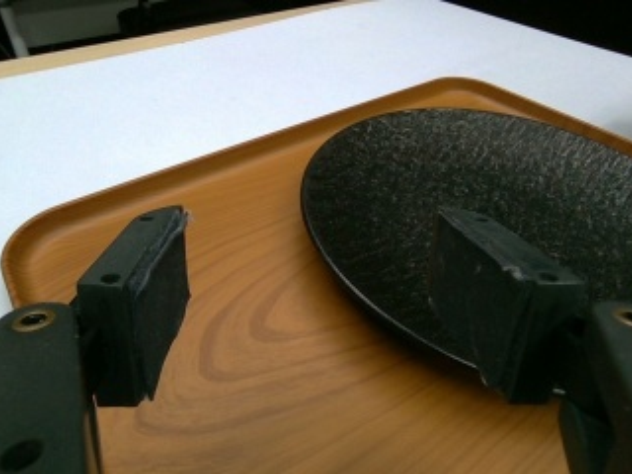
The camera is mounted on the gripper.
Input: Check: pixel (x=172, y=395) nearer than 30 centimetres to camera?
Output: Yes
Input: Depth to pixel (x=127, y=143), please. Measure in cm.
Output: 29.0 centimetres
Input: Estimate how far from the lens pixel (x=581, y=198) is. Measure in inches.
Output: 10.2 inches
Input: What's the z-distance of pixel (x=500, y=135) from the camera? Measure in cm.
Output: 29.1 centimetres
